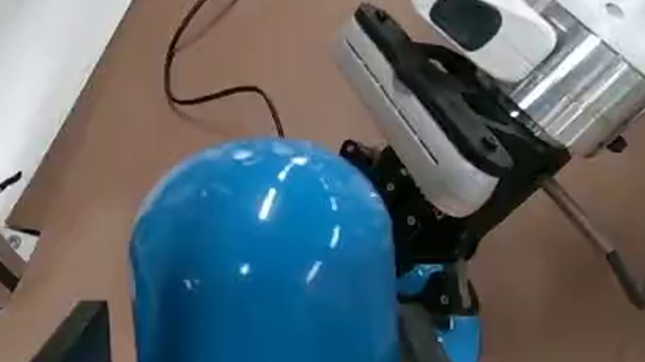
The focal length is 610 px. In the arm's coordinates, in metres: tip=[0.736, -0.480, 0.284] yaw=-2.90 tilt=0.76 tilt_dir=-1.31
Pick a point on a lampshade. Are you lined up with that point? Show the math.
Lampshade: pixel (261, 302)
Spot straight below the gripper: (254, 321)
Error right in the image: about 0.006 m
Error up in the image: about -0.012 m, ignoring height (the point only appears above the landing spot because of the viewpoint)
Image right, in the arm's axes = (cos(yaw), sin(yaw)) = (cos(-2.90), sin(-2.90)) = (-0.971, -0.239)
Image up, in the arm's axes = (-sin(yaw), cos(yaw)) = (0.239, -0.971)
Move = error right * image right + error up * image up = 0.006 * (-0.971, -0.239) + (-0.012) * (0.239, -0.971) = (-0.009, 0.010) m
Target = tip + move = (0.736, -0.480) + (-0.009, 0.010) = (0.727, -0.470) m
Length of the move = sqrt((-0.009)^2 + 0.010^2) = 0.013 m
Lined up (within 0.02 m)? 0.013 < 0.02, so yes
